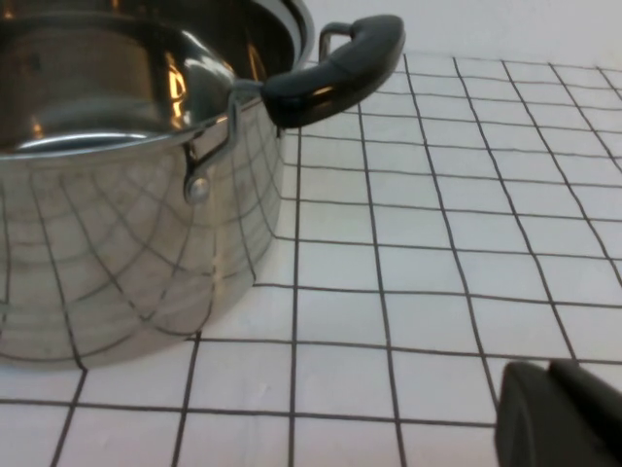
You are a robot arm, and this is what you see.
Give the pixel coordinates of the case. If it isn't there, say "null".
null

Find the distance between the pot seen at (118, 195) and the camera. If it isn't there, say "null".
I'd estimate 202 mm.

